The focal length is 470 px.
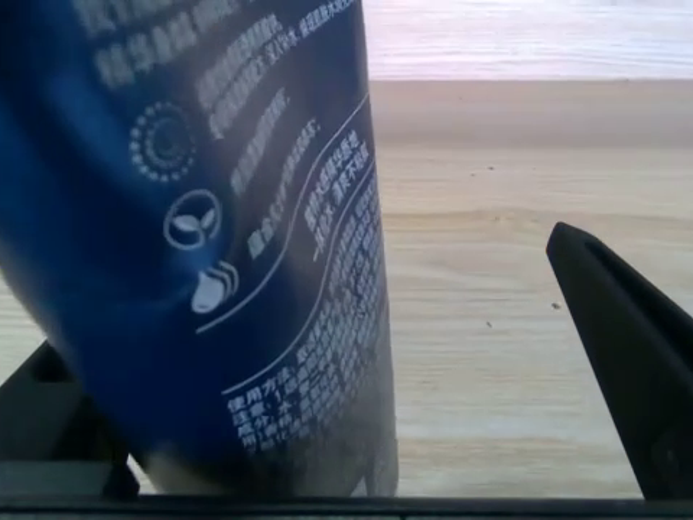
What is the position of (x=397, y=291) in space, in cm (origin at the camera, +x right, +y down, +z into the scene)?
(2.5, 1.5, 23.2)

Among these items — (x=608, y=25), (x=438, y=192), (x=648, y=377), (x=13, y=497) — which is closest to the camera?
(x=13, y=497)

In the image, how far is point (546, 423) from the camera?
181 millimetres

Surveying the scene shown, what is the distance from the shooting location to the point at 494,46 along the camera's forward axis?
40.6cm

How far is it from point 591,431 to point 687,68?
1.285 feet

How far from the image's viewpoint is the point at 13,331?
214 millimetres

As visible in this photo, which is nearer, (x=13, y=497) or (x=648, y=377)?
(x=13, y=497)

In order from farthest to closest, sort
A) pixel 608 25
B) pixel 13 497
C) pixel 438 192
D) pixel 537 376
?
pixel 608 25
pixel 438 192
pixel 537 376
pixel 13 497

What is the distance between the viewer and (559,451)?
0.173m

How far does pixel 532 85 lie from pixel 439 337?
0.302 m

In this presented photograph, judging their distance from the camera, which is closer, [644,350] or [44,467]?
[44,467]

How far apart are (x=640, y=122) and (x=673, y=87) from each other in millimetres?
86

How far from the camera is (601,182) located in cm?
30.4

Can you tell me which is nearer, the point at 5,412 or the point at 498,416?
the point at 5,412

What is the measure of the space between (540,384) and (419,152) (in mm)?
189

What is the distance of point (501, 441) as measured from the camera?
17.6 centimetres

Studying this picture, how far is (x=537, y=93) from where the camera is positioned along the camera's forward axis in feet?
1.318

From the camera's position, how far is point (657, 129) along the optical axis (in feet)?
1.166

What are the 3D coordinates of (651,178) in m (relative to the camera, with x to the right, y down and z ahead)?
(0.197, -0.053, 0.307)

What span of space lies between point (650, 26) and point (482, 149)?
20.3 cm

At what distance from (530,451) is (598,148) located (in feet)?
0.806

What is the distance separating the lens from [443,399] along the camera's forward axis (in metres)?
0.188

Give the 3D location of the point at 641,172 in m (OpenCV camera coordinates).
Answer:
(0.194, -0.058, 0.312)
